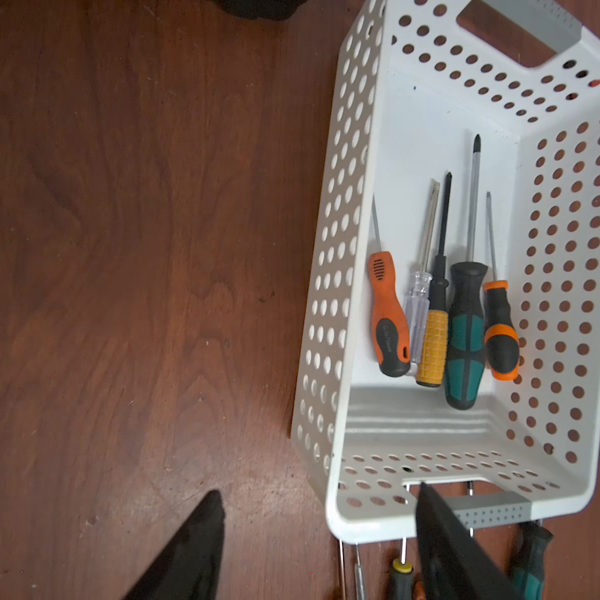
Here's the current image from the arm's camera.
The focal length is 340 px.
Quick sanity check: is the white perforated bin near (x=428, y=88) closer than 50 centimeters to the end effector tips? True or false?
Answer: True.
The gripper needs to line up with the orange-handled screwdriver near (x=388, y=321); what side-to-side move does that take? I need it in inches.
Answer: 1.9 inches to the right.
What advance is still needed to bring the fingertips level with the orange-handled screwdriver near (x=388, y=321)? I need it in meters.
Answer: 0.145 meters.
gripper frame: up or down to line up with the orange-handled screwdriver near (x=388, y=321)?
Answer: Down.
